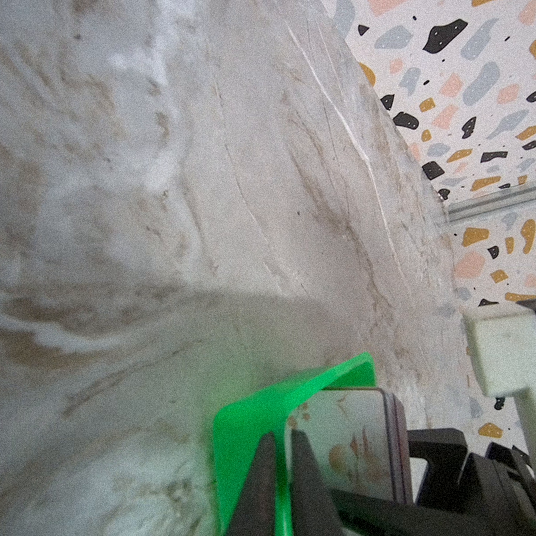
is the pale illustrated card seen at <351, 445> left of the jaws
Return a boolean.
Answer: false
